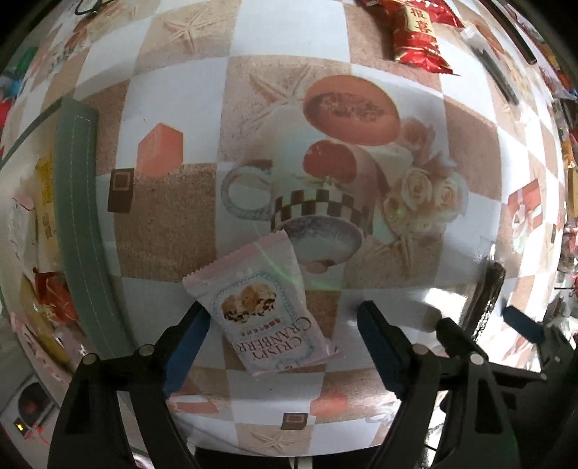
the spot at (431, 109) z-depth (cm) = 9.6
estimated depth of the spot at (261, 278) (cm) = 10.9
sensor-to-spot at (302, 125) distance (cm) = 10.0
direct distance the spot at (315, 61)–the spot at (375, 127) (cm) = 5.0
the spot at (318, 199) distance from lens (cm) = 11.0
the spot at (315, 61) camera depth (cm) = 8.9
